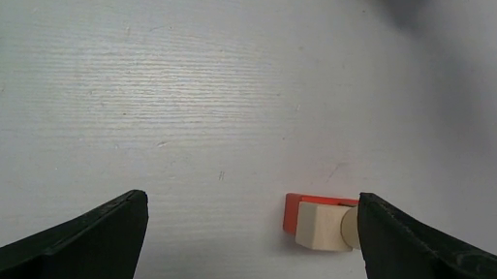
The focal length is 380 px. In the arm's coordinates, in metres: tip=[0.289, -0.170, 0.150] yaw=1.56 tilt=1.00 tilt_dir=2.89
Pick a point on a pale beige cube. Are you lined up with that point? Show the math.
Pale beige cube: at (318, 226)
Going straight down, the gripper lands at: (190, 193)
Error right in the picture ~ 0.072 m
Error up in the picture ~ -0.020 m
Picture right, in the arm's axes = (cos(yaw), sin(yaw)) = (cos(1.56), sin(1.56)) = (0.011, 1.000)
Picture up, in the arm's axes = (-sin(yaw), cos(yaw)) = (-1.000, 0.011)
Move = error right * picture right + error up * picture up = 0.072 * (0.011, 1.000) + (-0.020) * (-1.000, 0.011) = (0.021, 0.072) m
New position = tip + move = (0.289, -0.170) + (0.021, 0.072) = (0.310, -0.098) m
Length of the move = sqrt(0.021**2 + 0.072**2) = 0.075 m
Lined up (within 0.02 m)? 0.075 >= 0.02, so no
